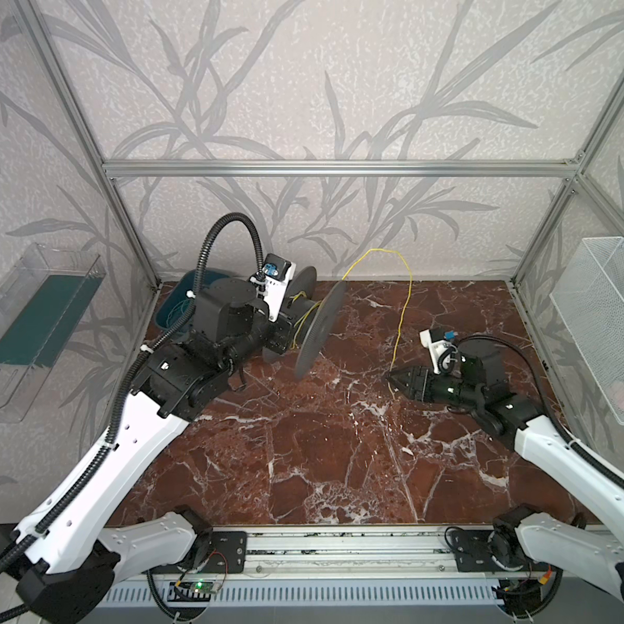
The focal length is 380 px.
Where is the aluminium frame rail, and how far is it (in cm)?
(113, 170), 95.9 cm
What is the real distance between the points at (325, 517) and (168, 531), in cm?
33.4
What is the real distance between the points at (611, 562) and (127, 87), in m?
1.182
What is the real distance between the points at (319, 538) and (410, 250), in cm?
82.9
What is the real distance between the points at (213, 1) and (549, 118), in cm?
77.0
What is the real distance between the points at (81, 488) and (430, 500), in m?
0.682
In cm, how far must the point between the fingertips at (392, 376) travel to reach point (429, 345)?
10.8
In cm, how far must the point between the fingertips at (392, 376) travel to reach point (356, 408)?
19.9
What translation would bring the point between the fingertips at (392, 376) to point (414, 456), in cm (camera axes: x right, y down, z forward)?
6.4, 19.6, 8.0
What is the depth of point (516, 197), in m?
1.058
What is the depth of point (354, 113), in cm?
88.9
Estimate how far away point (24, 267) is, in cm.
73.7
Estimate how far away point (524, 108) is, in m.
0.880
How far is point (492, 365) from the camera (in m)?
0.611
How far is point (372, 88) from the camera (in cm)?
85.2
